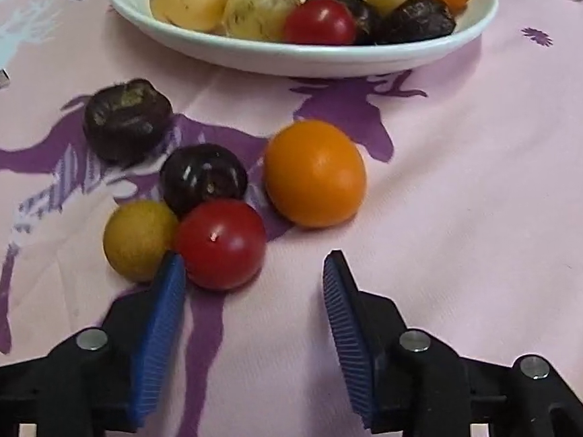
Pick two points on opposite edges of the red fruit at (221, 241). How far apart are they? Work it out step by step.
True span ≈ 3.0 cm
Edge pixels: (203, 202), (243, 287)
Span in the image = sqrt((243 - 203)^2 + (287 - 202)^2) = 94 px
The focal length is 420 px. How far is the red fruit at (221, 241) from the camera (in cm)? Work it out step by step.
Depth = focal length * true span / span in the image = 420 * 3.0 / 94 = 13.4 cm
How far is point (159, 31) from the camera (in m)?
0.182
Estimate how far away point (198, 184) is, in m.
0.139
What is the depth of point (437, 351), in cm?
7.2
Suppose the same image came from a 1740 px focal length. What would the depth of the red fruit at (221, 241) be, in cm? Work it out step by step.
Depth = focal length * true span / span in the image = 1740 * 3.0 / 94 = 55.5 cm
